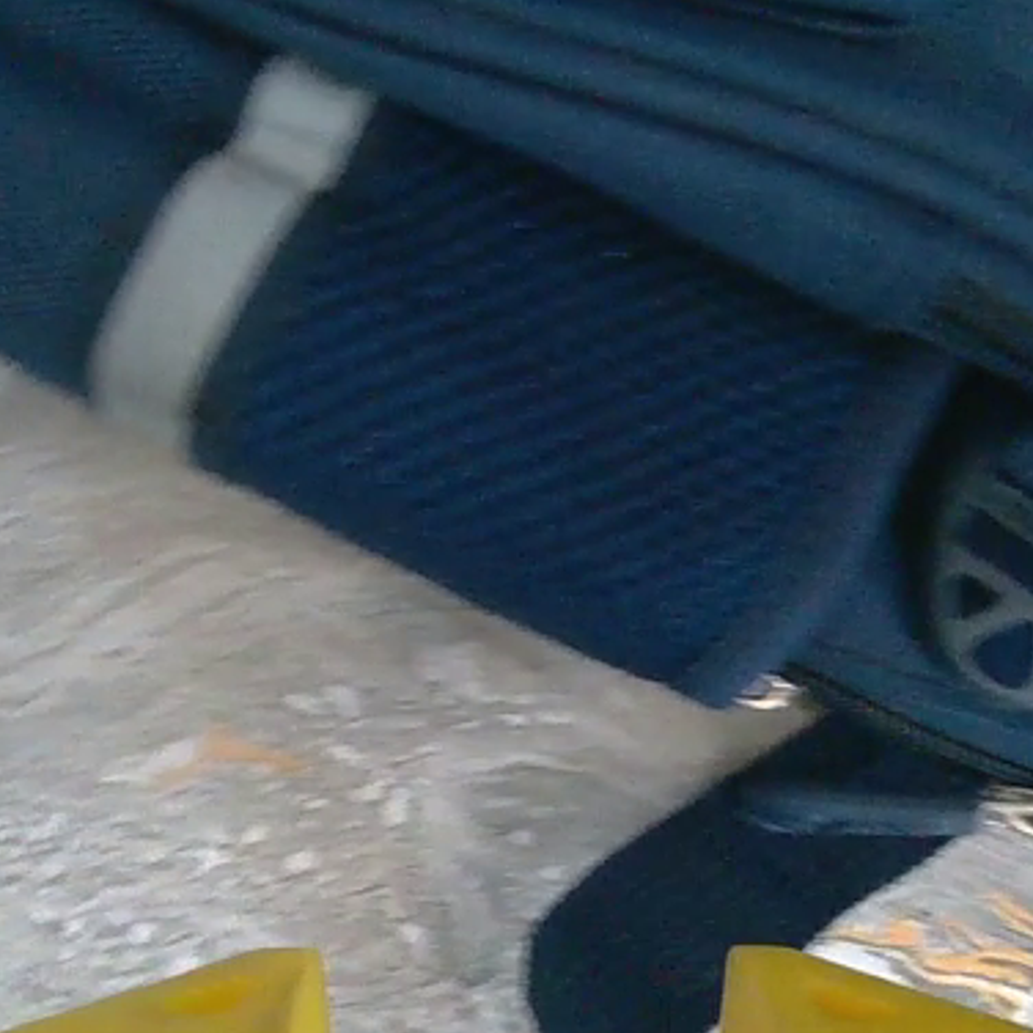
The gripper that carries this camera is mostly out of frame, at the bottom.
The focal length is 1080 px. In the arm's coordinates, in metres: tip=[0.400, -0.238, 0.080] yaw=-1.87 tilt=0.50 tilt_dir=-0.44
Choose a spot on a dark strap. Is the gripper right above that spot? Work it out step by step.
Dark strap: pixel (646, 957)
Going straight down, the gripper lands at: (478, 857)
Offset right in the image ≈ 0.023 m
Offset up in the image ≈ -0.012 m
Image right, in the arm's axes = (cos(yaw), sin(yaw)) = (cos(-1.87), sin(-1.87)) = (-0.295, -0.956)
Image up, in the arm's axes = (-sin(yaw), cos(yaw)) = (0.956, -0.295)
Move = offset right · image right + offset up · image up = 0.023 · (-0.295, -0.956) + (-0.012) · (0.956, -0.295) = (-0.018, -0.018) m
Goal = tip + move = (0.400, -0.238) + (-0.018, -0.018) = (0.382, -0.256) m
Length of the move = √((-0.018)² + (-0.018)²) = 0.025 m
Lined up (within 0.02 m)? 0.025 ≥ 0.02, so no
